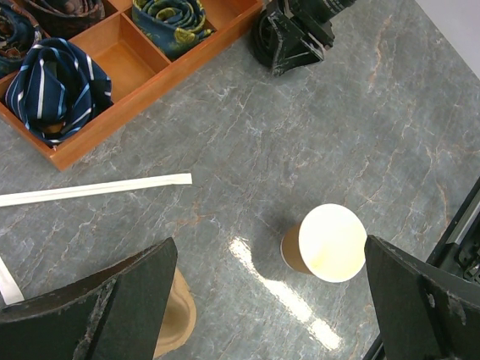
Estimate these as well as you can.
The true width of the dark striped cloth located at (58, 91) is 9.3cm.
In camera coordinates, the orange tray has a depth of 41.9cm.
The estimated distance from the dark striped cloth located at (58, 91) to the orange tray located at (114, 42) is 13.0cm.
